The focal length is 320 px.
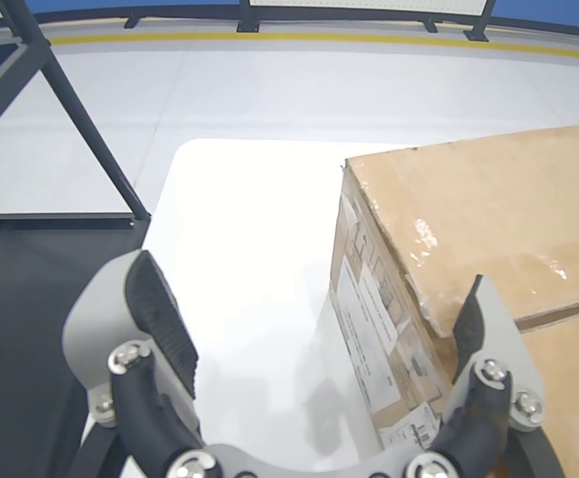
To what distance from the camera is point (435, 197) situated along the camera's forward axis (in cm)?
15.9

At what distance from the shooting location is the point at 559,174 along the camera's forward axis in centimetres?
16.6

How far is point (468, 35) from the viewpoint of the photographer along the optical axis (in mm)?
2029

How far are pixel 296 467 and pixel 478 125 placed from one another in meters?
1.71

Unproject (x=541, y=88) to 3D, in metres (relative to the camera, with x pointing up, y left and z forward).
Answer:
(0.840, -1.394, 1.686)

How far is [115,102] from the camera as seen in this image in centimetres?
164.4

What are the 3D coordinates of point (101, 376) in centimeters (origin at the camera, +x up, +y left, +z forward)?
(-3.7, 5.0, 8.5)

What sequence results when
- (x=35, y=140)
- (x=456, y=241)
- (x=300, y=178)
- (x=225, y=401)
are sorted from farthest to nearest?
1. (x=35, y=140)
2. (x=300, y=178)
3. (x=225, y=401)
4. (x=456, y=241)

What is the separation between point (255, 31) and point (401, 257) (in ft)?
7.64

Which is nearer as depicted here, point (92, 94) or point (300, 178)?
point (300, 178)

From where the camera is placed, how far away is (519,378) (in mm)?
79

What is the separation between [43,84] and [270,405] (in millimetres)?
2168

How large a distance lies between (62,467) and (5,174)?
4.459 ft

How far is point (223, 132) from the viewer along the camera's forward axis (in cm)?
149.0

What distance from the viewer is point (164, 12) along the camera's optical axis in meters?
2.05

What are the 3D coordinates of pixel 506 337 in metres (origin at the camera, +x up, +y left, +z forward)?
(-0.029, -0.065, 0.089)

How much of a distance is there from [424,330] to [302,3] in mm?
2359

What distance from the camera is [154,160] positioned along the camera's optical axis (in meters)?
1.39

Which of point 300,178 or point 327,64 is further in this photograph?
point 327,64

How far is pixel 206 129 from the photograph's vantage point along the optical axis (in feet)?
4.95

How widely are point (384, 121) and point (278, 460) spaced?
154.8 centimetres

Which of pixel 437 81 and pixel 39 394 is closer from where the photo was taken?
pixel 39 394

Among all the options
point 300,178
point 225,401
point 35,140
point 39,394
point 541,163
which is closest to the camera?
point 541,163
